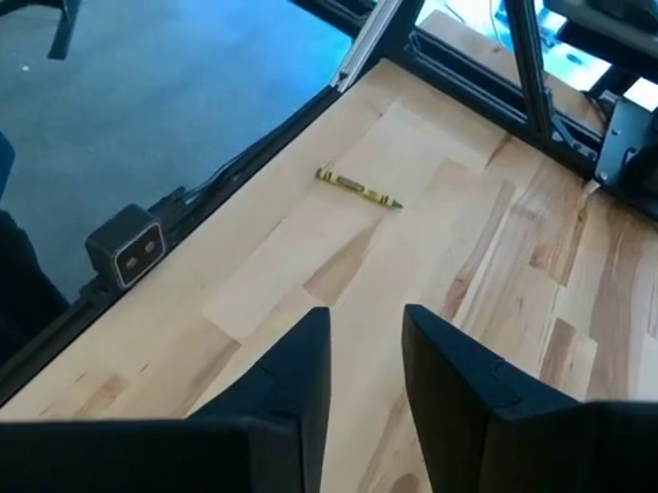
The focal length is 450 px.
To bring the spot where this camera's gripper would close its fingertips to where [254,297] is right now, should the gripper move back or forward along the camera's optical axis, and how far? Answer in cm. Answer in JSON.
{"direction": "forward", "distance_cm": 25.1}

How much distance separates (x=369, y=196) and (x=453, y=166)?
123 mm

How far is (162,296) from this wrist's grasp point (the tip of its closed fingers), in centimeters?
27.1

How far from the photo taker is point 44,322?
31.9 cm

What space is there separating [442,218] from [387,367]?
6.99 inches

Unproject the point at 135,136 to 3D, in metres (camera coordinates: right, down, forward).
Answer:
(-0.665, -0.378, 1.506)

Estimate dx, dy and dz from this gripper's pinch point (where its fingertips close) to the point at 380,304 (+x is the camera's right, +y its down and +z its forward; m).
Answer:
(0.036, 0.032, 0.278)

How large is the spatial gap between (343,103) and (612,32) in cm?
47.9

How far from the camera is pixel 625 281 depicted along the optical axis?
1.573 feet

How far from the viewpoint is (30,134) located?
1.41 metres

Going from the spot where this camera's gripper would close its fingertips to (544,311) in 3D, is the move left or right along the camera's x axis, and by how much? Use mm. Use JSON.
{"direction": "right", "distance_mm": 199}

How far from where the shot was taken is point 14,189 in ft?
4.24

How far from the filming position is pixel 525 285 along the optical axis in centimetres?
44.1

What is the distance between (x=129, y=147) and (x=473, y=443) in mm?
1612

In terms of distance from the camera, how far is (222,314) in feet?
1.14

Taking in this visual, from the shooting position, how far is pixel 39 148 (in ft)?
4.55

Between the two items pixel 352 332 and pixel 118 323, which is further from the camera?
pixel 352 332

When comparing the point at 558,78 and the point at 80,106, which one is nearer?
the point at 558,78

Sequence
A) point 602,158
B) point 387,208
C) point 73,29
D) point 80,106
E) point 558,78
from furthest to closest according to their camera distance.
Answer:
1. point 73,29
2. point 80,106
3. point 558,78
4. point 602,158
5. point 387,208

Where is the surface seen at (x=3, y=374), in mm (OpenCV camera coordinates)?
(-213, 84, 284)

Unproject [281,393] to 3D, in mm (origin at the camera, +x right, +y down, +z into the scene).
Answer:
(-7, 21, 64)

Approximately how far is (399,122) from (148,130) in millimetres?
1258

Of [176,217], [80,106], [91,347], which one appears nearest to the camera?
[91,347]

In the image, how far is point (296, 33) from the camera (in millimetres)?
2060

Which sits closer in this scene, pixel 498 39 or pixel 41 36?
pixel 498 39

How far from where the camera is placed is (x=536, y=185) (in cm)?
52.7

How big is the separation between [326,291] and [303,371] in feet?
1.02
